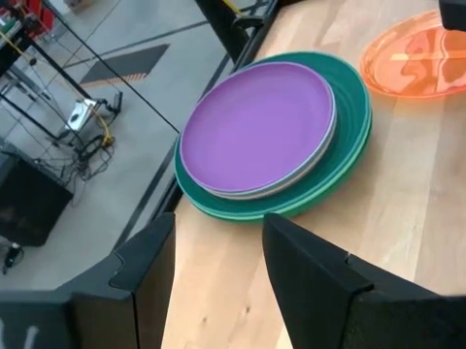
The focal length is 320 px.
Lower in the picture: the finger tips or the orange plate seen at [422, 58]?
The finger tips.
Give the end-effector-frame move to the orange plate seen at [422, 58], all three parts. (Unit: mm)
275 mm to the right, 62 mm up, 316 mm forward.
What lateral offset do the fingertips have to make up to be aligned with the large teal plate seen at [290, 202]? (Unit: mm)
91 mm to the right.
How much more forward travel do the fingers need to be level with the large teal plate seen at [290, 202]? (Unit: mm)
198 mm.
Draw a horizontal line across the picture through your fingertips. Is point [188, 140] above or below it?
Above.
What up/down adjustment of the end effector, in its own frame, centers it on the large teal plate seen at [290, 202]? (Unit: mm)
78 mm down.
